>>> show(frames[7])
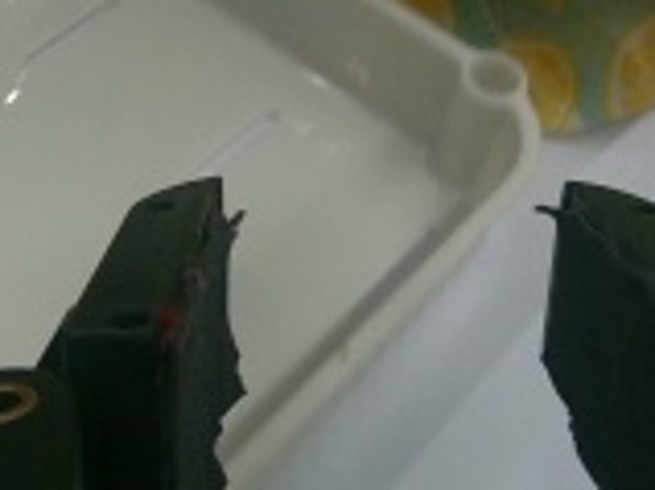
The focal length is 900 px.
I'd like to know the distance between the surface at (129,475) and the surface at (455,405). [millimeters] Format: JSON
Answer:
{"estimate_mm": 147}
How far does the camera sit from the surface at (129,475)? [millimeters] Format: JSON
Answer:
{"estimate_mm": 77}
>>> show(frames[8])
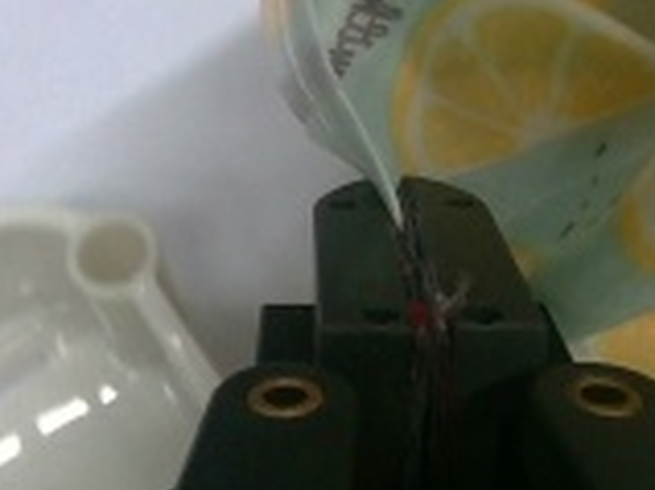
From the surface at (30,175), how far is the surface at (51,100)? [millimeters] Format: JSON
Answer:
{"estimate_mm": 21}
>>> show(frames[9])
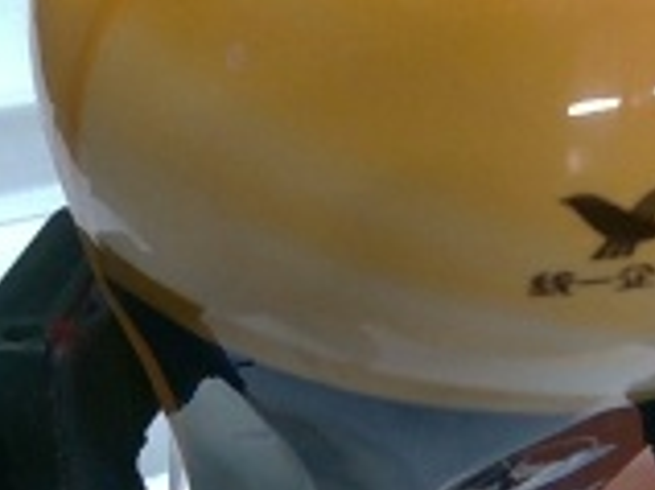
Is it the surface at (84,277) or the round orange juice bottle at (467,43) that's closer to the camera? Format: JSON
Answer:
{"estimate": "round orange juice bottle at (467,43)"}
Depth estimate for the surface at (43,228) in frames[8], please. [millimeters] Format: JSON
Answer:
{"estimate_mm": 161}
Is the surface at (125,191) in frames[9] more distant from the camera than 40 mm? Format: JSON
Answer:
{"estimate": true}
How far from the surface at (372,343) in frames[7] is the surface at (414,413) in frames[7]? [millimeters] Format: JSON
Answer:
{"estimate_mm": 41}
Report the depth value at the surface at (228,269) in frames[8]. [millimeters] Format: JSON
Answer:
{"estimate_mm": 199}
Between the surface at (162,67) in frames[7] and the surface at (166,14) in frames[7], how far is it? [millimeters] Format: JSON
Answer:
{"estimate_mm": 22}
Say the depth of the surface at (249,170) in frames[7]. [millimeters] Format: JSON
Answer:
{"estimate_mm": 243}
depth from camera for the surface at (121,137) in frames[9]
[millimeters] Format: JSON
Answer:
{"estimate_mm": 63}
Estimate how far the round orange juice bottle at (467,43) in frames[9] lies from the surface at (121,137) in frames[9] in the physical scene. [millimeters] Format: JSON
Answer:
{"estimate_mm": 25}
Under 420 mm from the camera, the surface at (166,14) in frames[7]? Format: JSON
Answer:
{"estimate": true}
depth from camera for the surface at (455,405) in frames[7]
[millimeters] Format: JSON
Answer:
{"estimate_mm": 215}
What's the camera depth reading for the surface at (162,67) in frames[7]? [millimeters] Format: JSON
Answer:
{"estimate_mm": 258}
